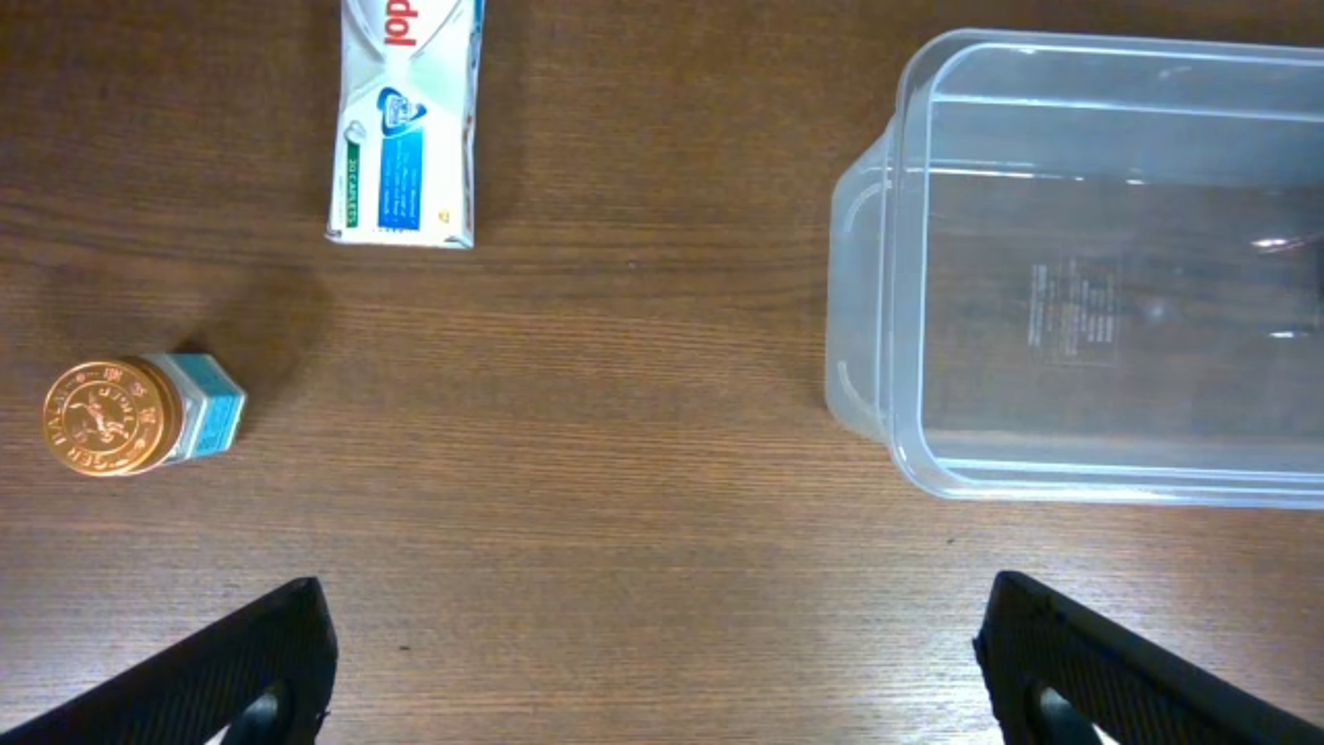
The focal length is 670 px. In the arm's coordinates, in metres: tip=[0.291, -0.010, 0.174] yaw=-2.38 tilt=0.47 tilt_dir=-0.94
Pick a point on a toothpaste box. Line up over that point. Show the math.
Toothpaste box: pixel (404, 114)
Going straight down, the gripper lands at: (633, 459)
Error right in the picture ≈ -0.084 m
Error up in the picture ≈ 0.128 m
Picture right, in the arm's axes = (cos(yaw), sin(yaw)) = (cos(-2.38), sin(-2.38)) = (-0.724, -0.690)
Picture up, in the arm's axes = (-sin(yaw), cos(yaw)) = (0.690, -0.724)
Move = error right × picture right + error up × picture up = -0.084 × (-0.724, -0.690) + 0.128 × (0.690, -0.724) = (0.149, -0.035) m
New position = tip + move = (0.291, -0.010) + (0.149, -0.035) = (0.440, -0.045) m
Length of the move = √(0.149² + (-0.035)²) = 0.153 m
Lined up already (within 0.02 m)? 0.153 ≥ 0.02, so no
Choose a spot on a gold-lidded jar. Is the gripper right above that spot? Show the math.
Gold-lidded jar: pixel (135, 410)
Going straight down, the gripper lands at: (633, 459)
Error right in the picture ≈ -0.163 m
Error up in the picture ≈ 0.022 m
Picture right, in the arm's axes = (cos(yaw), sin(yaw)) = (cos(-2.38), sin(-2.38)) = (-0.724, -0.690)
Picture up, in the arm's axes = (-sin(yaw), cos(yaw)) = (0.690, -0.724)
Move = error right × picture right + error up × picture up = -0.163 × (-0.724, -0.690) + 0.022 × (0.690, -0.724) = (0.133, 0.097) m
New position = tip + move = (0.291, -0.010) + (0.133, 0.097) = (0.424, 0.087) m
Length of the move = √(0.133² + 0.097²) = 0.165 m
Lined up (within 0.02 m)? 0.165 ≥ 0.02, so no
